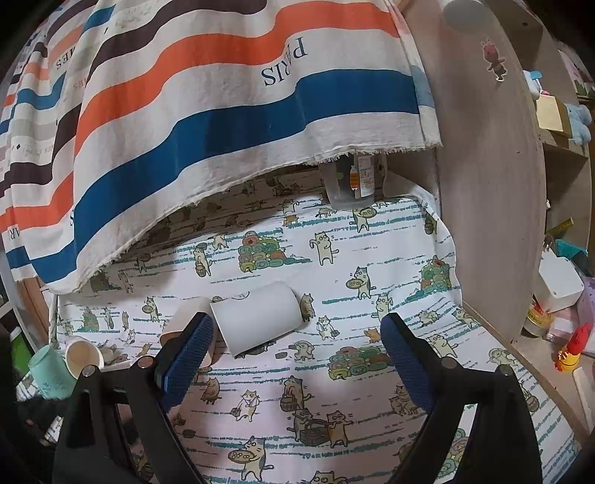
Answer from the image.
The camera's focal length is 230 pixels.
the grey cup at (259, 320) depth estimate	11 inches
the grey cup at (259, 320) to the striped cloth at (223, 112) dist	11 inches
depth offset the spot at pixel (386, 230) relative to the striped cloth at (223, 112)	3 inches
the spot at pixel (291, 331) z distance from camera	13 inches
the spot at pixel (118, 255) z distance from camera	10 inches
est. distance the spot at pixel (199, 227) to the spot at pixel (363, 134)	13 inches
